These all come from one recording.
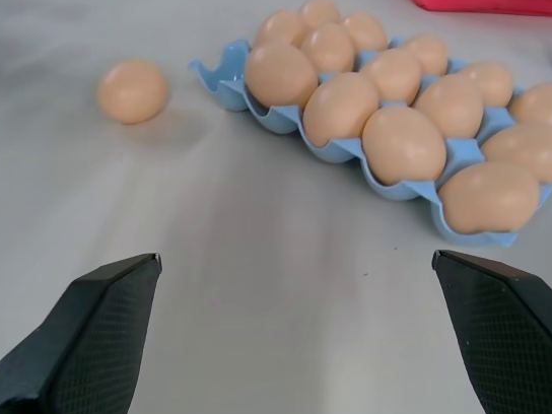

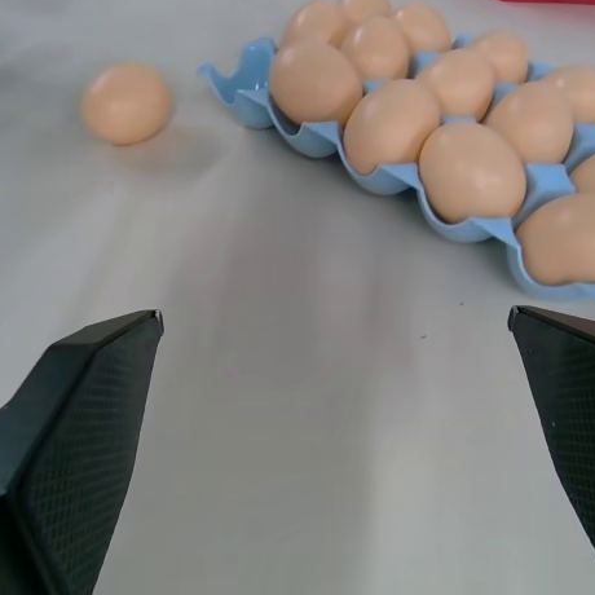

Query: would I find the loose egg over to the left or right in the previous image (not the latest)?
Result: left
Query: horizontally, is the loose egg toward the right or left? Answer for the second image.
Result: left
